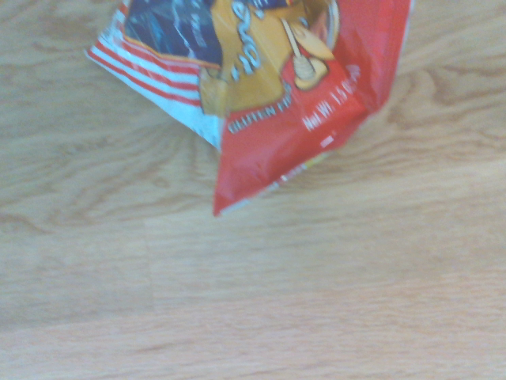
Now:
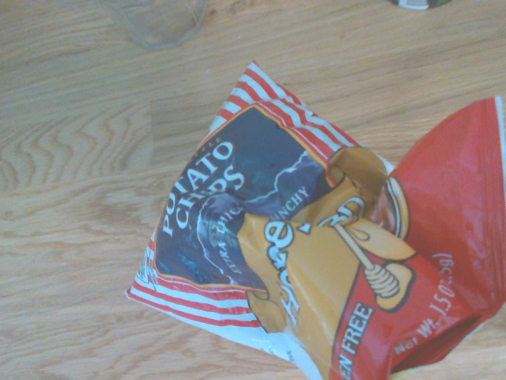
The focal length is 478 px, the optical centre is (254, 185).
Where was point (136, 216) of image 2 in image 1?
[93, 27]
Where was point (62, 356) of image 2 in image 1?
[18, 193]
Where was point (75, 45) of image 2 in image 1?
out of view
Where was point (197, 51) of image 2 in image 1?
out of view
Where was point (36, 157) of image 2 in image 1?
out of view
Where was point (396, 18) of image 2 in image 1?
out of view
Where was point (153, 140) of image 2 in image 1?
out of view
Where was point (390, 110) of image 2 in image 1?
out of view
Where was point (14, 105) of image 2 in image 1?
out of view
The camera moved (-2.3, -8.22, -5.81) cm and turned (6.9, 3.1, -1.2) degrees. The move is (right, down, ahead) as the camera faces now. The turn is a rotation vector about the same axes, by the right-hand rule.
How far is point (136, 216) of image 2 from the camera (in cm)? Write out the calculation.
Match in image 1: (93, 27)
Lens distortion: small
Corrected for the turn = (93, 27) rotated by (-6.9, -3.1, 1.2) degrees = (72, 83)
Parallax in y = 83 - 216 = -133 px
Pixels from centre = 83 - 185 = -102 px
Depth = (focal length * move down - pixels from centre * move ahead) / parallax = (478 * (-8.22) - (-102) * (-5.81)) / (-133) = (-3929.16 - 592.62) / (-133) = -4521.78 / (-133) = 34.0 cm
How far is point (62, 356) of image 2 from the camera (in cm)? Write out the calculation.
Match in image 1: (18, 193)
Lens distortion: small
Corrected for the turn = (18, 193) rotated by (-6.9, -3.1, 1.2) degrees = (-18, 247)
Parallax in y = 247 - 356 = -109 px
Pixels from centre = 247 - 185 = 62 px
Depth = (focal length * move down - pixels from centre * move ahead) / parallax = (478 * (-8.22) - 62 * (-5.81)) / (-109) = (-3929.16 - (-360.22)) / (-109) = -3568.94 / (-109) = 32.7 cm
